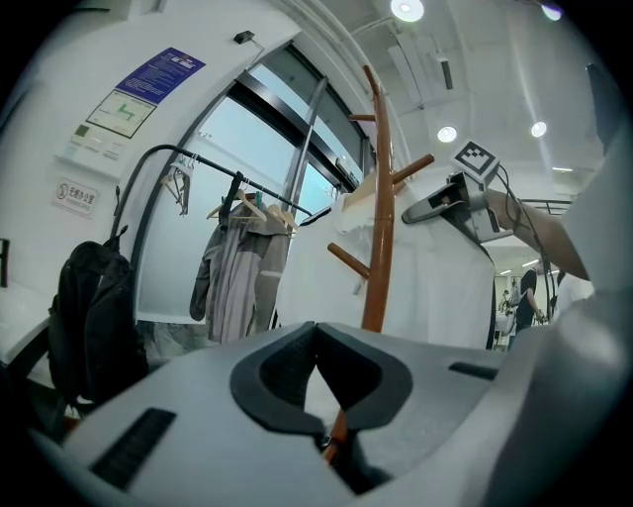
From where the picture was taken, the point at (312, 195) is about 63in away.
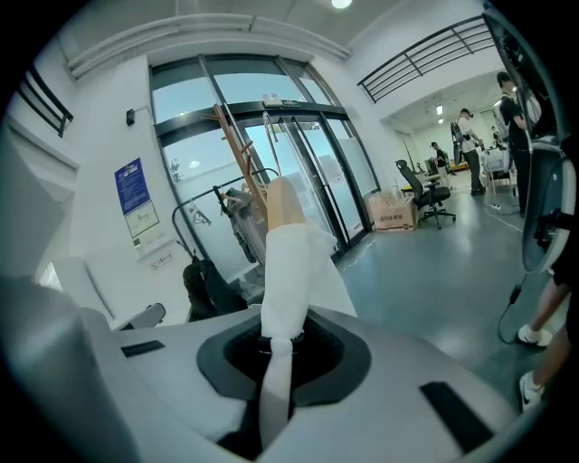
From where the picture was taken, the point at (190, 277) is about 35in away.
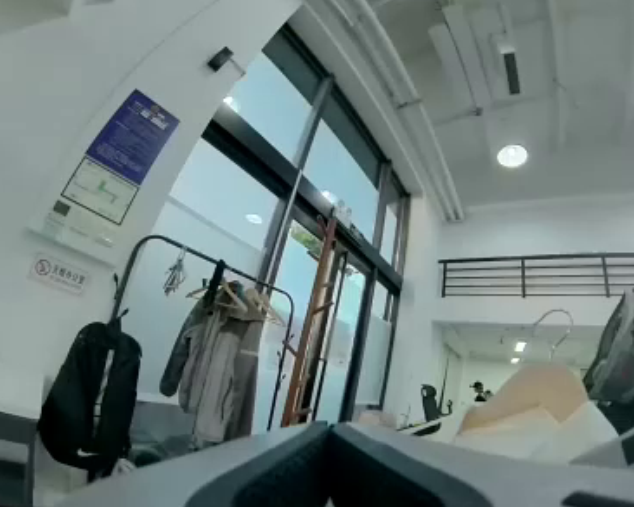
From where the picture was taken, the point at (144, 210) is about 46in away.
